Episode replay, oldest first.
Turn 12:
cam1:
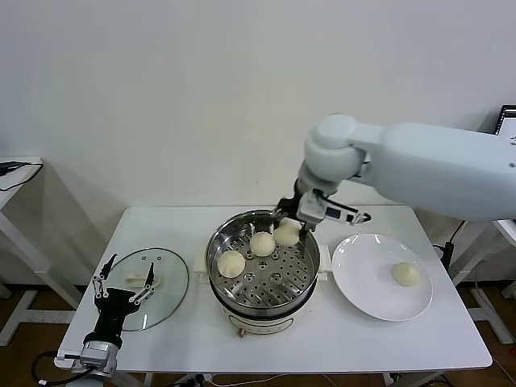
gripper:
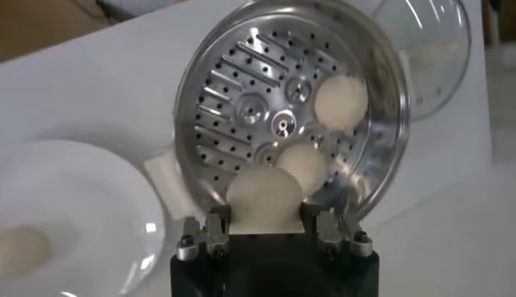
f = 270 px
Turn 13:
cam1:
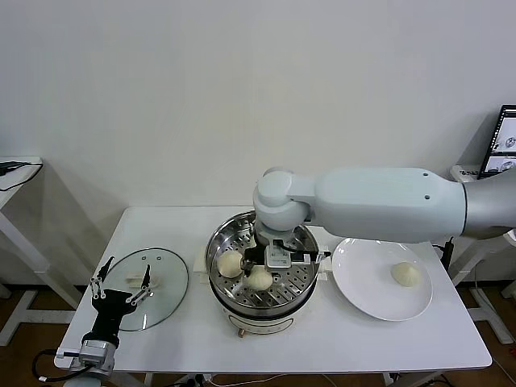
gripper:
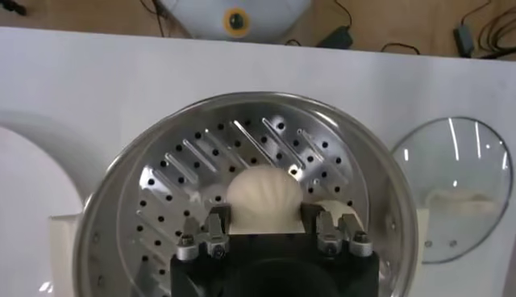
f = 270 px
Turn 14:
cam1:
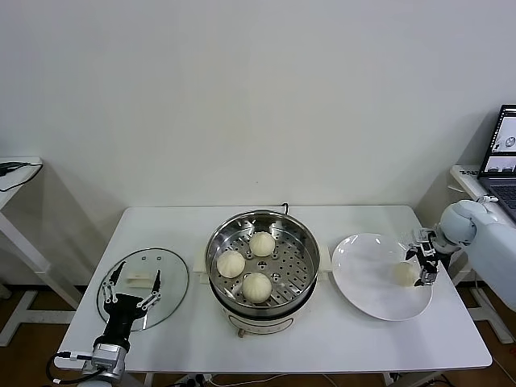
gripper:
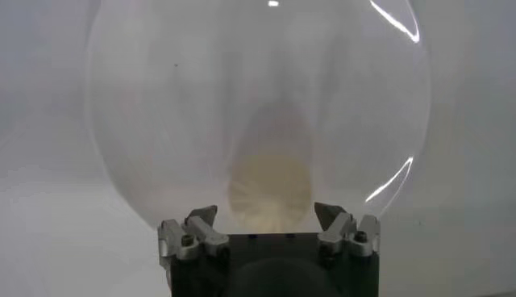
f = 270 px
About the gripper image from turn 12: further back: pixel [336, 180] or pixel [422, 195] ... pixel [422, 195]
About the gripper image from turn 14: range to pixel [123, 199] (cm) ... 25.0
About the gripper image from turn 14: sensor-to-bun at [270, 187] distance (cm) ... 27.0
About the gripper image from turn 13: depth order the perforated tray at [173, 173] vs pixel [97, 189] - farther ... perforated tray at [173, 173]
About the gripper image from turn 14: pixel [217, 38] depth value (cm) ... 25.0
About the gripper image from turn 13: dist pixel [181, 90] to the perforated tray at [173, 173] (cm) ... 17.5
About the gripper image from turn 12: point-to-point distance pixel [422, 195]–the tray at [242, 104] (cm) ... 56.0
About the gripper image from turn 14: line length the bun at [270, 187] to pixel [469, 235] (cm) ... 25.7
